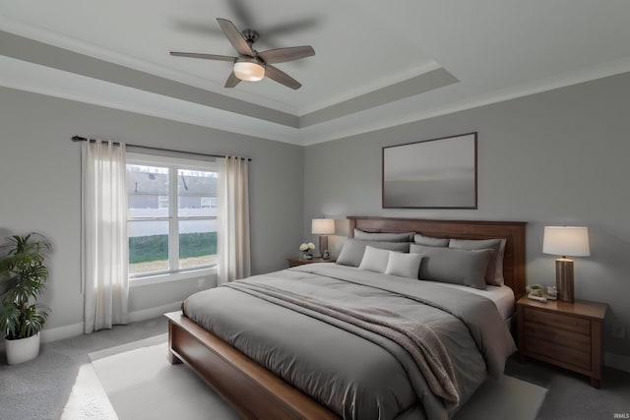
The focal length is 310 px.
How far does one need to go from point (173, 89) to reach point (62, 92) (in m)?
1.09

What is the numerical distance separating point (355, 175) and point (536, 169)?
2285 millimetres

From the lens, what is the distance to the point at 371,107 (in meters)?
3.80

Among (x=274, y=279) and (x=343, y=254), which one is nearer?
(x=274, y=279)

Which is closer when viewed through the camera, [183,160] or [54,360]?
[54,360]

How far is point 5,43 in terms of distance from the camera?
2.52 metres

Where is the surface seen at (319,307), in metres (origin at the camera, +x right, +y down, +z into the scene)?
(0.03, 0.70, 2.21)

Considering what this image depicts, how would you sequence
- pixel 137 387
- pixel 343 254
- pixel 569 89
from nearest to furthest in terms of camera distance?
pixel 137 387, pixel 569 89, pixel 343 254

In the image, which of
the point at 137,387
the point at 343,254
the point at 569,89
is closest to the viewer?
the point at 137,387

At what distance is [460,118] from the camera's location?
3623 mm

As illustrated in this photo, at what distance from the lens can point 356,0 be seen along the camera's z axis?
76.4 inches

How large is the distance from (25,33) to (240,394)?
337 cm

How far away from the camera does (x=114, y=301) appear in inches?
141

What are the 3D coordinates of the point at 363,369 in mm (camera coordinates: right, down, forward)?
(239, 781, 1509)

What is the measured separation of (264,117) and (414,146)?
207 centimetres

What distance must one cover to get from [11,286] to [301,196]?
12.6 ft

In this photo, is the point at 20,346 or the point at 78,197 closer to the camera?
the point at 20,346

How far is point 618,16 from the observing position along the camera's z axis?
6.75 ft

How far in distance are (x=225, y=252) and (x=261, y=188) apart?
116 cm

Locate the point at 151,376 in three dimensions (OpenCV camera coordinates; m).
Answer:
(-1.36, 1.39, 2.57)

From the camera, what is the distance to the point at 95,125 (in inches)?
136

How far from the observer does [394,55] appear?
3.06 m

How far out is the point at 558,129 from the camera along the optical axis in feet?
9.73
